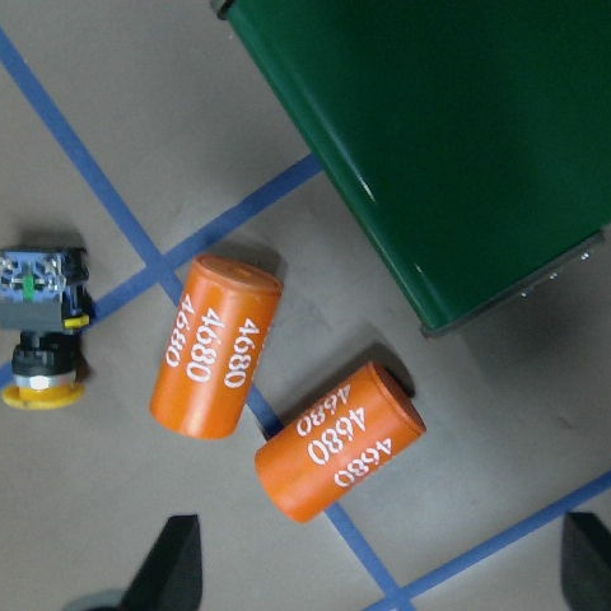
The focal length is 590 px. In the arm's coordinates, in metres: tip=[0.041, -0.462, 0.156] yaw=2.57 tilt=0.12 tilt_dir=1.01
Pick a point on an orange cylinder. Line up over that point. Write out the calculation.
Orange cylinder: pixel (228, 304)
Spot straight below the gripper: (360, 345)
Error right in the picture: about -0.062 m
Error up in the picture: about 0.034 m
Picture right, in the arm's axes = (cos(yaw), sin(yaw)) = (cos(2.57), sin(2.57)) = (-0.841, 0.541)
Picture up, in the arm's axes = (-sin(yaw), cos(yaw)) = (-0.541, -0.841)
Move = error right * picture right + error up * picture up = -0.062 * (-0.841, 0.541) + 0.034 * (-0.541, -0.841) = (0.034, -0.062) m
Goal = tip + move = (0.041, -0.462) + (0.034, -0.062) = (0.075, -0.524) m
Length of the move = sqrt(0.034^2 + (-0.062)^2) = 0.071 m
Lined up before moving (within 0.02 m)? 0.071 >= 0.02, so no
